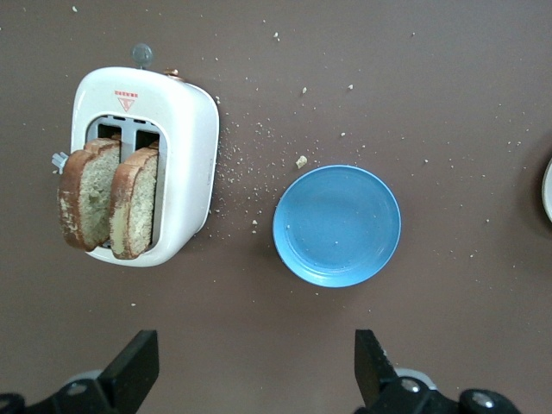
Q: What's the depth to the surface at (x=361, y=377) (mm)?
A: about 135 millimetres
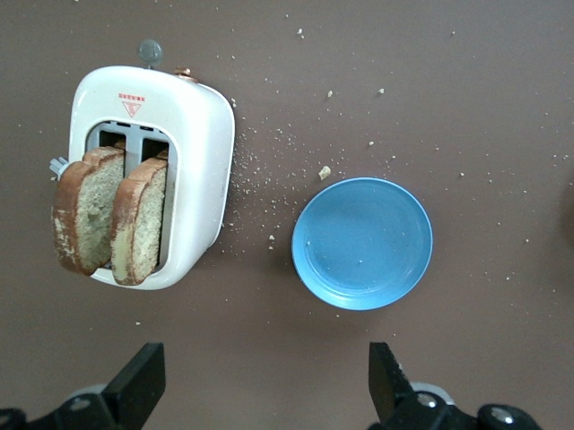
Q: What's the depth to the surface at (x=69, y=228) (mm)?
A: about 272 millimetres
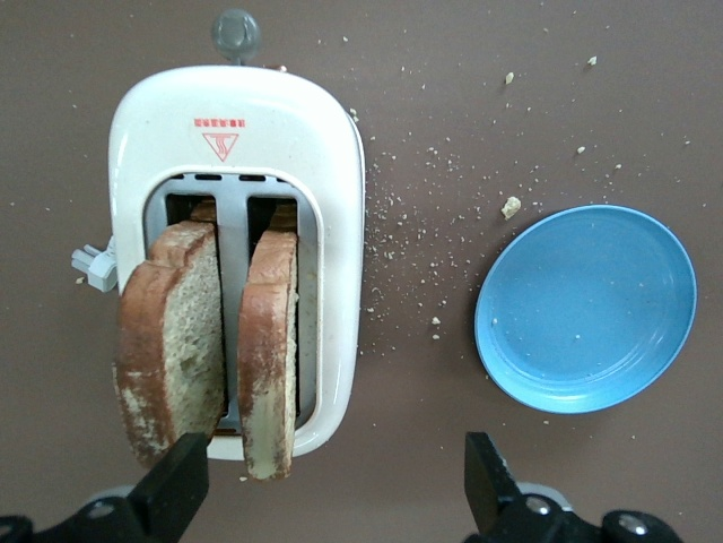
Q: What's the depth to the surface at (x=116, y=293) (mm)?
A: about 392 millimetres
